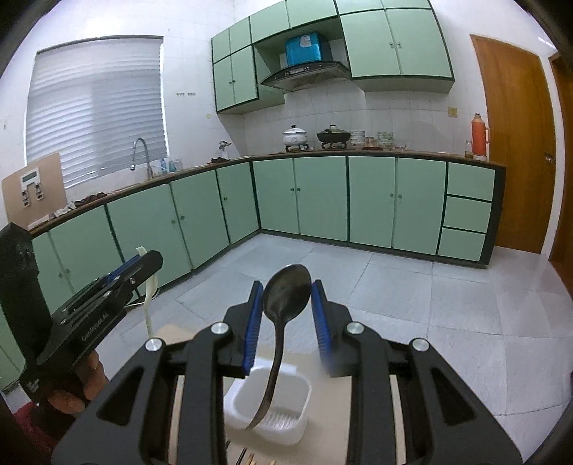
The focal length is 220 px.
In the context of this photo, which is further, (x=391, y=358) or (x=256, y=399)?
(x=256, y=399)

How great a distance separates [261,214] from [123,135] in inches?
61.14

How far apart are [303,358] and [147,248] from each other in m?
1.331

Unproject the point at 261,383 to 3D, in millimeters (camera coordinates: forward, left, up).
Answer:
(203, 30, -166)

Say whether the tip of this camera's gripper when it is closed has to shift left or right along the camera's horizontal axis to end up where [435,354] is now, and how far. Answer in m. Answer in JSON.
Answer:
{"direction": "right", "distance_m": 0.050}

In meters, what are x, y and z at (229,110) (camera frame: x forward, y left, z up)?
(2.058, 0.641, 1.352)

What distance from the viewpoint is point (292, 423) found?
200 mm

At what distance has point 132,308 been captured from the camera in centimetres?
120.6

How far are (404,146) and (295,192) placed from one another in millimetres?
1028

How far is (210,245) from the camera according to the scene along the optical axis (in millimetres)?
1699

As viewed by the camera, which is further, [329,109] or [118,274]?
[329,109]

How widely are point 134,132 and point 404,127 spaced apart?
2.357m

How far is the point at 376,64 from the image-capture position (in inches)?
43.90

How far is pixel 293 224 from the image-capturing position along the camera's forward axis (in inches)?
78.48

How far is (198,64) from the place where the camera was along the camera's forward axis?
5.660ft

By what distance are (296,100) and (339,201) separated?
124.2 cm

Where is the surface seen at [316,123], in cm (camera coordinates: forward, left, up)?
(200.0, -28.1, 112.0)

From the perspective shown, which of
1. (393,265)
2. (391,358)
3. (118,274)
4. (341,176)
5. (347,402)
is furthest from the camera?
(341,176)

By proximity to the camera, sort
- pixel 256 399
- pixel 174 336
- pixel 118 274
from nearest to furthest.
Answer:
pixel 118 274 < pixel 256 399 < pixel 174 336

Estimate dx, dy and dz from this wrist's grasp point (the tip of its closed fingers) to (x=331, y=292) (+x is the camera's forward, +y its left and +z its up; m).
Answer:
(1.146, -0.262, -0.311)

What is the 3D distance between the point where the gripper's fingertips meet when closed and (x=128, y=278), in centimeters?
12.7

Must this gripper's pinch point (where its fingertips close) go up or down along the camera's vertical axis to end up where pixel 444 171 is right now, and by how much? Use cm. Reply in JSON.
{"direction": "up", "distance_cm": 44.4}

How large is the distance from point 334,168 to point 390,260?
0.804 metres

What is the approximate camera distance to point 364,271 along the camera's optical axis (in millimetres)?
1423

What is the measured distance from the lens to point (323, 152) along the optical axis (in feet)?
5.136

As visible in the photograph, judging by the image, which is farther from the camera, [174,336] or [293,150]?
[293,150]

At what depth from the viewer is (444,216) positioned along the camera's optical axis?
122.0cm
